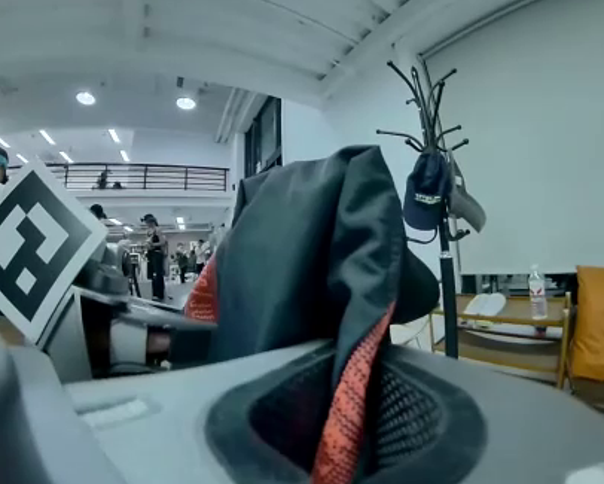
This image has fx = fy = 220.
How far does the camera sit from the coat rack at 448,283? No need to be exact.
0.66 m
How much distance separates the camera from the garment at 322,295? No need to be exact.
0.11 m
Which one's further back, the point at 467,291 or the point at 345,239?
The point at 467,291
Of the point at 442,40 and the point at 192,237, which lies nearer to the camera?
The point at 442,40
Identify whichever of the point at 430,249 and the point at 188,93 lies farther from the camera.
The point at 188,93
